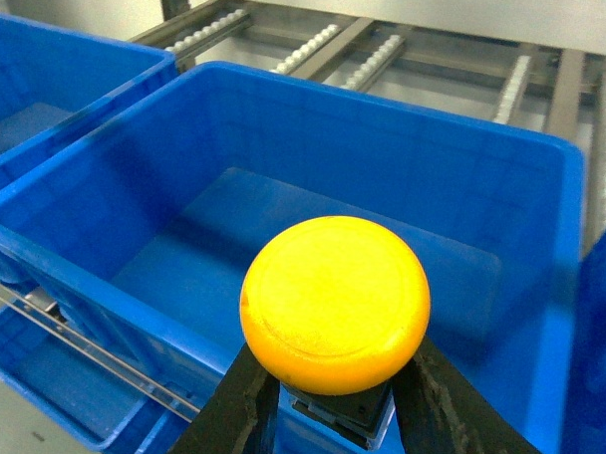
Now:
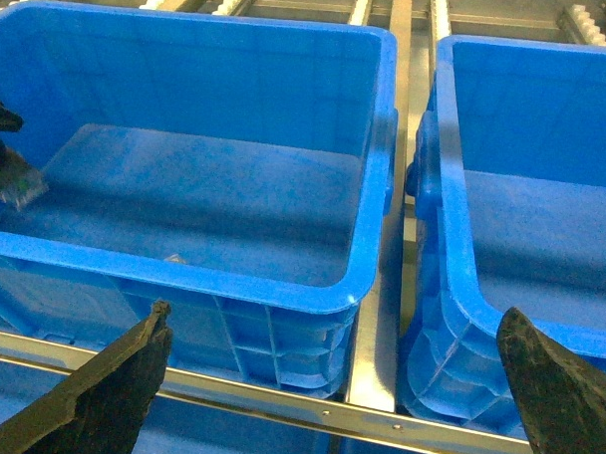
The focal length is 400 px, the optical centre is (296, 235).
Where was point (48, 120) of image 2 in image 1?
[202, 163]
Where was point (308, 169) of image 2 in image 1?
[442, 259]
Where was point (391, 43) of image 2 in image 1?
[579, 161]
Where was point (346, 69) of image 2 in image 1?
[512, 173]
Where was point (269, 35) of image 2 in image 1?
[435, 127]
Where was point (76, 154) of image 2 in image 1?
[218, 196]
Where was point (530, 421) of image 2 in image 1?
on the gripper
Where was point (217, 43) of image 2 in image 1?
[378, 124]
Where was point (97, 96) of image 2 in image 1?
[248, 146]
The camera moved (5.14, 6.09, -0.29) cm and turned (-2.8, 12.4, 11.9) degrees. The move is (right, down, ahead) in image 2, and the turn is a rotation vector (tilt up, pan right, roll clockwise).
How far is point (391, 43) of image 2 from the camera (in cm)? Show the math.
Same point in image 1: (579, 161)
Lens distortion: small
Without the rotation = (579, 161) rotated by (2.8, -12.4, -11.9) degrees = (448, 107)
Parallax in y = 107 - 43 = 64 px
Pixels from centre = 107 - 235 = -128 px
Depth = (focal length * move down - pixels from centre * move ahead) / parallax = (400 * 6.09 - (-128) * (-0.29)) / 64 = (2436 - 37.12) / 64 = 2398.88 / 64 = 37.5 cm
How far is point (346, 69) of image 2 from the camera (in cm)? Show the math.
Same point in image 1: (512, 173)
Lens distortion: small
Without the rotation = (512, 173) rotated by (2.8, -12.4, -11.9) degrees = (395, 127)
Parallax in y = 127 - 69 = 58 px
Pixels from centre = 127 - 235 = -108 px
Depth = (focal length * move down - pixels from centre * move ahead) / parallax = (400 * 6.09 - (-108) * (-0.29)) / 58 = (2436 - 31.32) / 58 = 2404.68 / 58 = 41.5 cm
